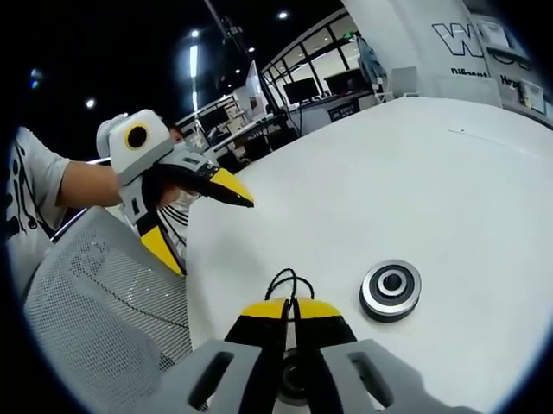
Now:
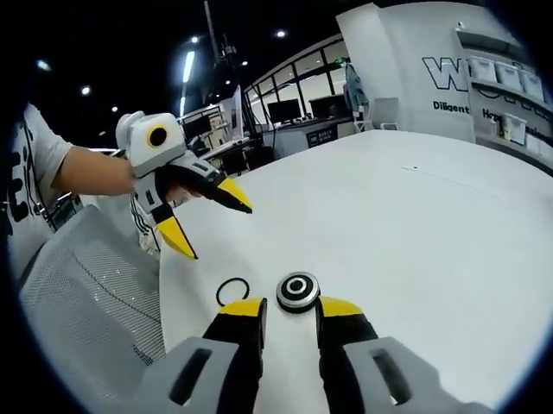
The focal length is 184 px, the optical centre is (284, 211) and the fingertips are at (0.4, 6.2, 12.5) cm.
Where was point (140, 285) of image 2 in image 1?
[162, 290]
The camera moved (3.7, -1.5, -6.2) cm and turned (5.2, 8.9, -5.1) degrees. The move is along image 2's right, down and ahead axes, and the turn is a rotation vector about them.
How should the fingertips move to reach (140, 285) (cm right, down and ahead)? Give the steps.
Match in image 1: (162, 290)
Lens distortion: too large to triangulate
Estimated depth ≈ 21.2 cm
Right of the camera ≈ -23.4 cm
Down from the camera ≈ 11.9 cm
From the fingertips = (right, down, depth) - fingertips = (-23.4, 11.9, 21.2) - (0.4, 6.2, 12.5) = (-23.8, 5.7, 8.7) cm
Between the fingers? no
